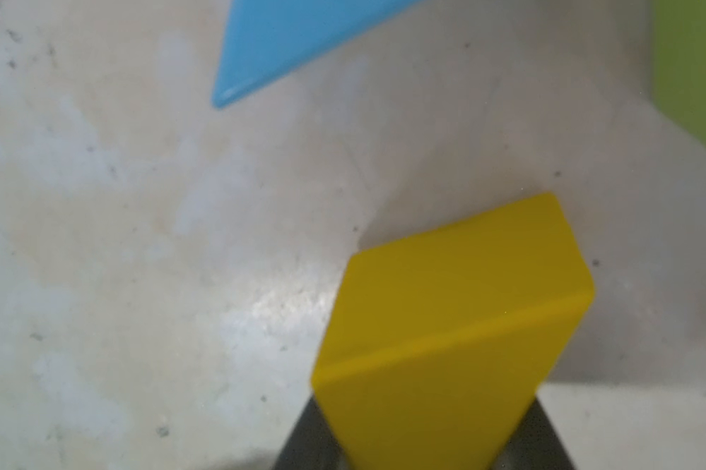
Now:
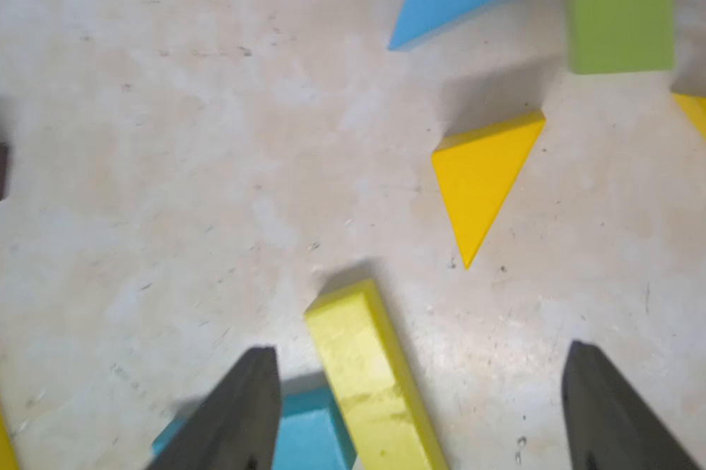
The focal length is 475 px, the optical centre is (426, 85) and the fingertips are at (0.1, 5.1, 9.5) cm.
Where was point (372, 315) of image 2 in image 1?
out of view
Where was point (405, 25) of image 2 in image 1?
[243, 44]
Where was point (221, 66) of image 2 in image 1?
out of view
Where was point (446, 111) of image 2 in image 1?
[385, 192]
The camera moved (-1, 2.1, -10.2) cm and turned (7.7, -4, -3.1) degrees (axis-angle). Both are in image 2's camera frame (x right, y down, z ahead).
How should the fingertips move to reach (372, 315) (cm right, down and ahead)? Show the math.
In image 1: out of view, so can't triangulate
Depth by eye ≈ 18.8 cm
Right of the camera ≈ -2.1 cm
Down from the camera ≈ 8.4 cm
From the fingertips = (right, down, depth) - fingertips = (-2.1, 8.4, 18.8) - (0.1, 5.1, 9.5) = (-2.2, 3.3, 9.3) cm
Would the fingertips close on that exact spot? no
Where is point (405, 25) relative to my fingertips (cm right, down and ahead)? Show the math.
In image 1: (243, 44)
Lens distortion: small
Without the rotation = (243, 44) rotated by (-7.7, 4, 3.1) degrees = (281, 99)
Disparity in x = 281 - 405 = -124 px
Pixels from centre = 281 - 426 = -145 px
Depth = (focal length · move right - pixels from centre · move ahead) / disparity = (475 · (-1) - (-145) · (-10.2)) / (-124) = (-475 - 1479) / (-124) = -1954 / (-124) = 15.8 cm
Right of the camera = (x - centre x) · depth / focal length = (405 - 426) · 15.8 / 475 = -0.7 cm
Down from the camera = (y - centre y) · depth / focal length = (25 - 85) · 15.8 / 475 = -2.0 cm
From the fingertips = (right, down, depth) - fingertips = (-0.7, -2.0, 15.8) - (0.1, 5.1, 9.5) = (-0.8, -7.1, 6.3) cm
Would the fingertips close on that exact spot? no
